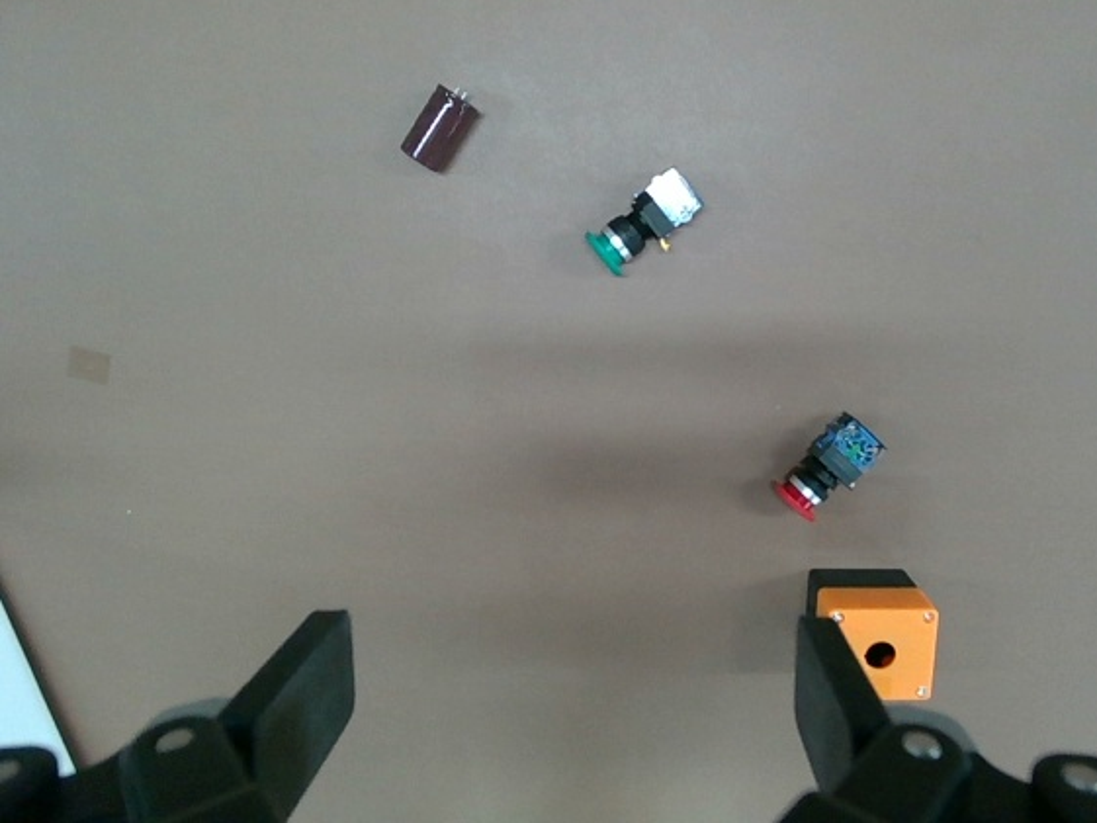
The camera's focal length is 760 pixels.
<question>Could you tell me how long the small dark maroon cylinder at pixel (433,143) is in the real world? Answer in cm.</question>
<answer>about 5 cm</answer>
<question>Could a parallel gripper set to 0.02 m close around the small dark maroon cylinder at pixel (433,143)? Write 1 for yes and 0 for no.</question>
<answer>0</answer>
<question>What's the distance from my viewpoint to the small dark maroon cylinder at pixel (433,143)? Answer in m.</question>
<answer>about 0.50 m</answer>
